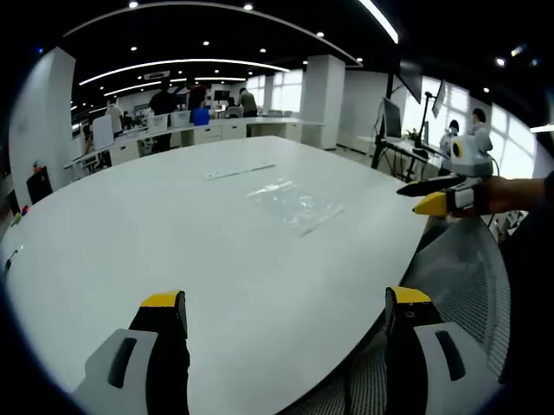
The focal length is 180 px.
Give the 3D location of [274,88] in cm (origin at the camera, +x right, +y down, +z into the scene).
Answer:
(-28.8, -434.5, 560.5)

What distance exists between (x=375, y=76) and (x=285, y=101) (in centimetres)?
312.1

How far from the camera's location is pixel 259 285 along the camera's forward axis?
0.25 meters

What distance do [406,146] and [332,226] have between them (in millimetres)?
831

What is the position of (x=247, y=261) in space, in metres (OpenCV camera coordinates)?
(-0.059, 0.088, 0.294)

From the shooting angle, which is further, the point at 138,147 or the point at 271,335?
the point at 138,147

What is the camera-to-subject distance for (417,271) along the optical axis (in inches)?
10.38

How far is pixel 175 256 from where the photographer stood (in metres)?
0.28

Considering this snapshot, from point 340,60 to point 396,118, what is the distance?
4.42 metres

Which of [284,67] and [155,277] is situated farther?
[284,67]

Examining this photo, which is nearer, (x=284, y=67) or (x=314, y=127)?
(x=314, y=127)

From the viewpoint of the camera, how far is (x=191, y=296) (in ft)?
0.72

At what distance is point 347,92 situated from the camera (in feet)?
13.86

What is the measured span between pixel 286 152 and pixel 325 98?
13.074 ft

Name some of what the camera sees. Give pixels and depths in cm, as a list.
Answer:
- white worktop (173, 233): 33.0 cm

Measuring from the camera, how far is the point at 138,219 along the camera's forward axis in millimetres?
354

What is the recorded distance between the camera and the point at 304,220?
41.3 centimetres

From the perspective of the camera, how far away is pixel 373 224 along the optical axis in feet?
1.37
